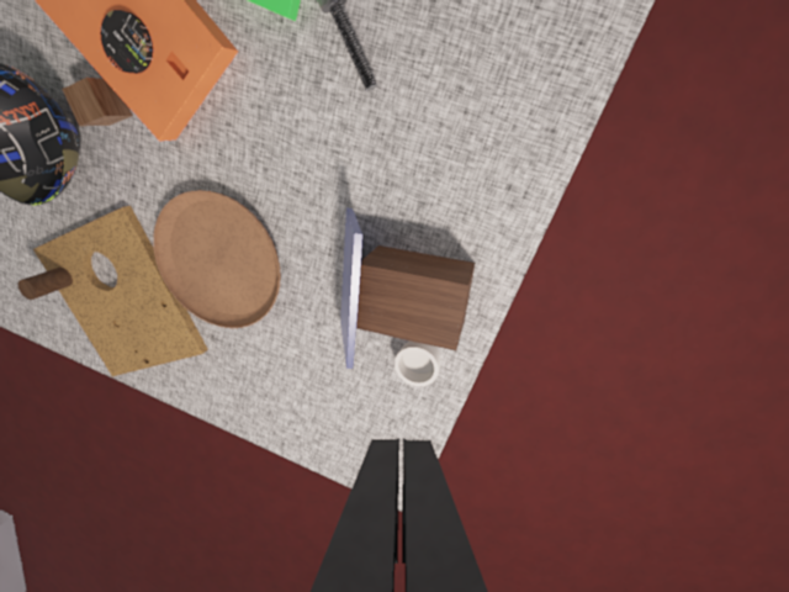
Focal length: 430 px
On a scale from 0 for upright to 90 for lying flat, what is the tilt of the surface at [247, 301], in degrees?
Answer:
around 90°
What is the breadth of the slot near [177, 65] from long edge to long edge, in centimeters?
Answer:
around 1 centimeter
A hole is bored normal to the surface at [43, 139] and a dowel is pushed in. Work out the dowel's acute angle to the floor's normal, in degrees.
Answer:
around 0°
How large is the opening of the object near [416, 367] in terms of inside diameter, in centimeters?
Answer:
around 4 centimeters
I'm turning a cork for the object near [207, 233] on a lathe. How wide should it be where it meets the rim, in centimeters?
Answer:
around 15 centimeters
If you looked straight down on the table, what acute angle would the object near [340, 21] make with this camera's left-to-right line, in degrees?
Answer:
around 64°
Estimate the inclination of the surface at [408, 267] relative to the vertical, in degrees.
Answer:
around 1°
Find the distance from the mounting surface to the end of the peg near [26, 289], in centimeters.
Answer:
around 4 centimeters
